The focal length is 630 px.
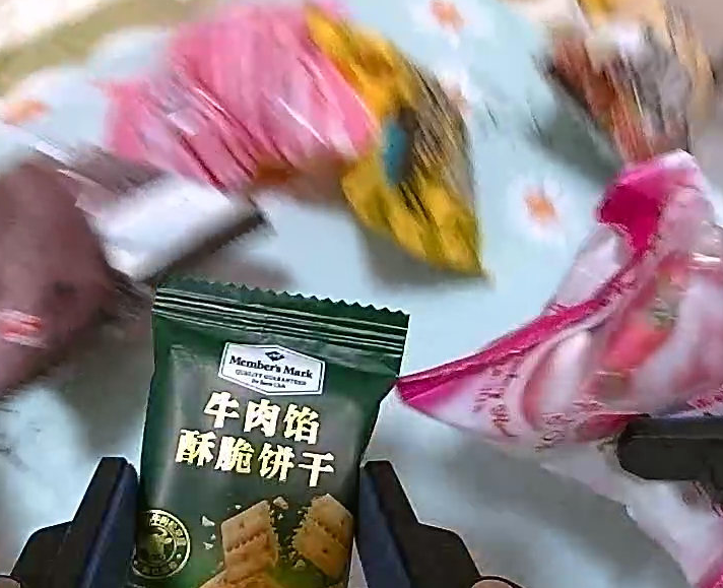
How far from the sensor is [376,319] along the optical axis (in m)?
0.126

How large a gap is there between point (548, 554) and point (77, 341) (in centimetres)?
18.4

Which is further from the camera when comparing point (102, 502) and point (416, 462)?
point (416, 462)

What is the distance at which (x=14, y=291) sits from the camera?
16.6 centimetres

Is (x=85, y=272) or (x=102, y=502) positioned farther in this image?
(x=85, y=272)

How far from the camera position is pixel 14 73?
0.554 meters

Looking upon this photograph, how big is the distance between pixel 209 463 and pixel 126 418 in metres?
0.121

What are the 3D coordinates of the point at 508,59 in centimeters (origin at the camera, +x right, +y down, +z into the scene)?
(8.6, -13.0, 33.0)

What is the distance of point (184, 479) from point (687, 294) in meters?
0.107

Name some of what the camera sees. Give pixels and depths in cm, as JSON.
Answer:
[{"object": "yellow bag", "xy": [416, 176], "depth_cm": 24.2}, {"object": "red-orange bag", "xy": [635, 64], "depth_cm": 25.4}, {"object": "brown-purple snack bag", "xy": [25, 277], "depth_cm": 16.9}, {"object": "pink striped bag", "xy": [239, 115], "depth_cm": 23.3}]

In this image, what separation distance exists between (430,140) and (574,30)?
0.300 ft

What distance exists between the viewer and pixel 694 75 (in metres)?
0.259

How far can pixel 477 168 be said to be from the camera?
29.5 centimetres

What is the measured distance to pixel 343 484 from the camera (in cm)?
11.9

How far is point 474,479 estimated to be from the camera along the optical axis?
0.226 metres

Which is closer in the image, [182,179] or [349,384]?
[349,384]

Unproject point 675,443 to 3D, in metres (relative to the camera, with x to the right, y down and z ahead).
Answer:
(0.068, 0.030, 0.118)

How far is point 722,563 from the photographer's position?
12.7 centimetres
